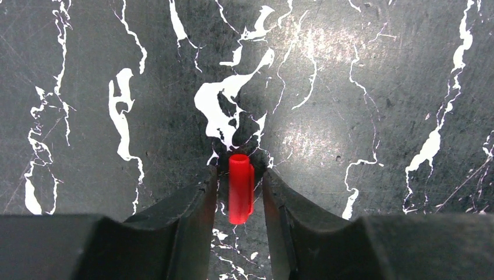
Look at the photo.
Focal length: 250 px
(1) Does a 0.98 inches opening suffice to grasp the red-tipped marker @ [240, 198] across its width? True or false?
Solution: True
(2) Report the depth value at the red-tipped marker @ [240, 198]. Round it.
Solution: 6 inches
